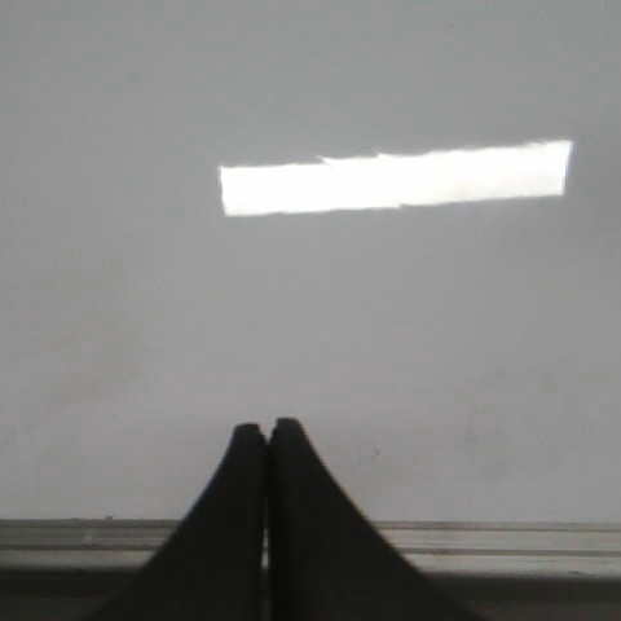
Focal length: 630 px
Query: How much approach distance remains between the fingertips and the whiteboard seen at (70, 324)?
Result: 6.2 inches.
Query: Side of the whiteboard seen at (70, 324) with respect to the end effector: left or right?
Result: Left.
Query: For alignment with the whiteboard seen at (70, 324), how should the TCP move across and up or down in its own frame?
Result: Left 3.4 inches and down 1.5 inches.
